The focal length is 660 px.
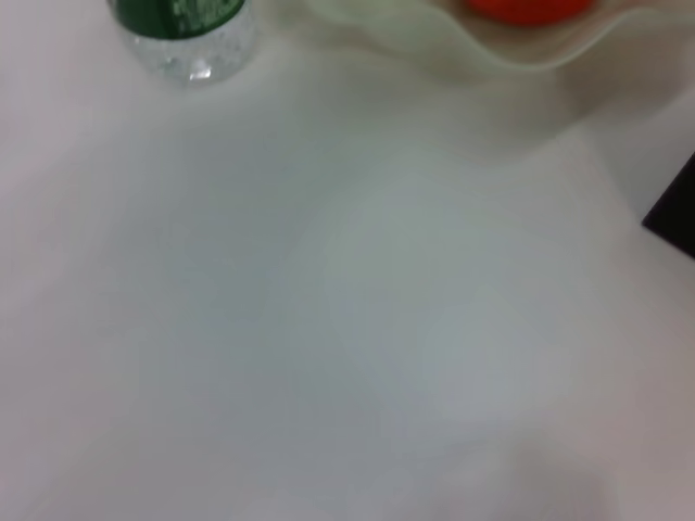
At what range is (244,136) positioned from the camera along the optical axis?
10.92 inches

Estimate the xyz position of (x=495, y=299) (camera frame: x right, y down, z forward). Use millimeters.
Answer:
(52, 14, 244)

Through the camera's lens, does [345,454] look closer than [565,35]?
Yes

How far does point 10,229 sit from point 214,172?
8.1 cm

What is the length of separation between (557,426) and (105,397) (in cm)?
15.5

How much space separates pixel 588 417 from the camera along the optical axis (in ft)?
0.738

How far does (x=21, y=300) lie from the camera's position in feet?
0.806

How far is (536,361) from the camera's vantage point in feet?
0.766

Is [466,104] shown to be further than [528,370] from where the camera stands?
Yes

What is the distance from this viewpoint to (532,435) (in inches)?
8.76

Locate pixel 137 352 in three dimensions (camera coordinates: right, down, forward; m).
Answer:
(-0.078, 0.032, 0.237)

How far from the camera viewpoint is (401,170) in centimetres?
26.9

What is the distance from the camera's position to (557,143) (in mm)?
274

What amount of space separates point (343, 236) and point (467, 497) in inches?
4.11

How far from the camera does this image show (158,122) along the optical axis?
0.281 meters

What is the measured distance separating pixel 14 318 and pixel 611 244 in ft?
0.737

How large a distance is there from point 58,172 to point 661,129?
9.82 inches

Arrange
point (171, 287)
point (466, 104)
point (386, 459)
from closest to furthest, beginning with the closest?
point (386, 459) → point (171, 287) → point (466, 104)

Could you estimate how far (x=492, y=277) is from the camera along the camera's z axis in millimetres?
248

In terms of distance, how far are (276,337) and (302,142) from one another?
0.283 feet

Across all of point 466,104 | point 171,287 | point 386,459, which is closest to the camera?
point 386,459

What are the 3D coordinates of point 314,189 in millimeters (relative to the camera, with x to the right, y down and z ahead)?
(-16, -30, 266)

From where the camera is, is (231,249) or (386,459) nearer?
(386,459)
